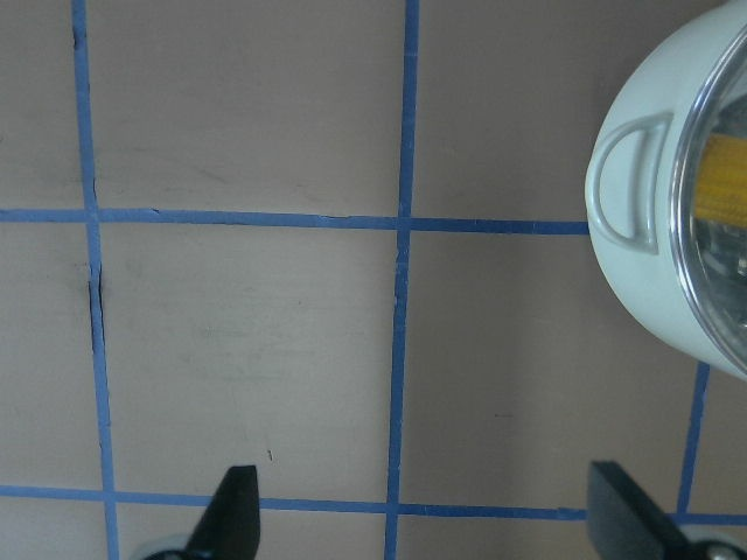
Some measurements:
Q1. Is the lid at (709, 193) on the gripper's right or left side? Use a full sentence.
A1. Relative to my fingers, the lid at (709, 193) is on my right.

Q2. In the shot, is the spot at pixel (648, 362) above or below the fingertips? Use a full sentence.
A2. In the shot, the spot at pixel (648, 362) is above the fingertips.

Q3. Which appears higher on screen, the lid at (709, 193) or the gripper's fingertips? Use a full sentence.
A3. In the frame, the lid at (709, 193) appears higher than the gripper's fingertips.

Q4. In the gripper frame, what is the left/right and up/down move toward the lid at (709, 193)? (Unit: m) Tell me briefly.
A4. The gripper should go 0.181 m right and 0.093 m up.

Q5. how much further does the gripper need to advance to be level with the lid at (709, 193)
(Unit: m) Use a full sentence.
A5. Depth-wise, along the approach, the lid at (709, 193) lies in front of the fingers by 0.162 m.

